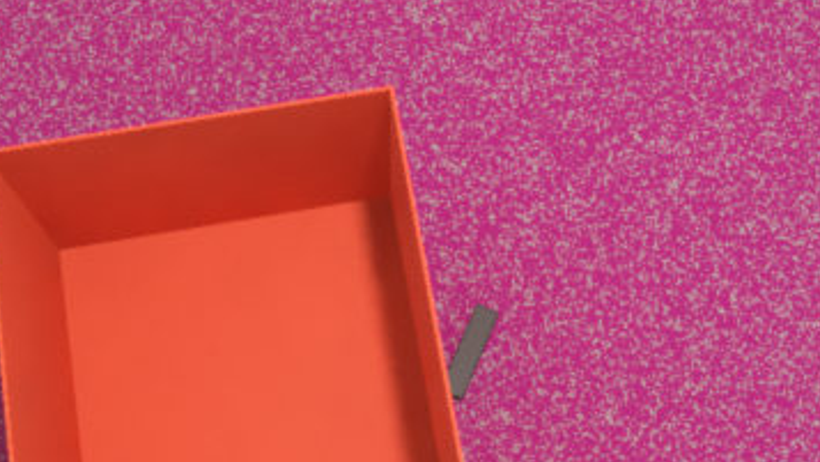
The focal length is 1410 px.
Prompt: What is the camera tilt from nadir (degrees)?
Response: 18 degrees

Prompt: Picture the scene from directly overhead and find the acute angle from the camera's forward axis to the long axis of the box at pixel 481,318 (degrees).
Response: 22 degrees

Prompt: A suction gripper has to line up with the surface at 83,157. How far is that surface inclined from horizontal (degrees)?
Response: 90 degrees

